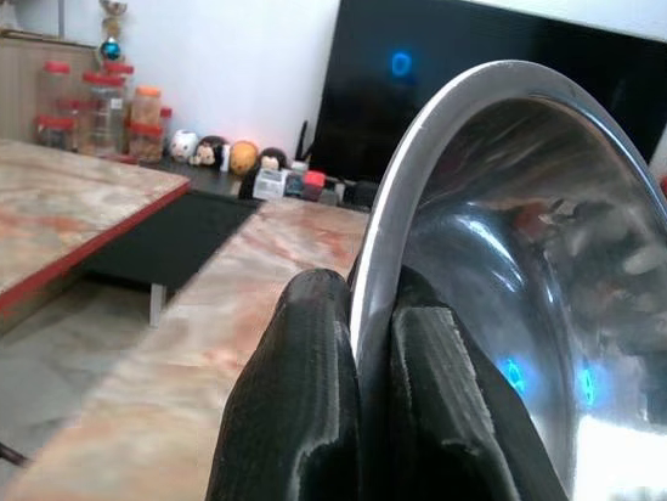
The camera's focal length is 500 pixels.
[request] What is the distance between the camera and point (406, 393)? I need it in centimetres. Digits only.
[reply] 6.4
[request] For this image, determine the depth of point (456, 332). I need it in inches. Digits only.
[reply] 2.8
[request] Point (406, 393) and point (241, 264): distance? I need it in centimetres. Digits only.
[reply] 56.0
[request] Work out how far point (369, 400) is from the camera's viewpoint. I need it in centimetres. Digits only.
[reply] 7.1
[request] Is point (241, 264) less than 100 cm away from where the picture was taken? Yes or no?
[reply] yes
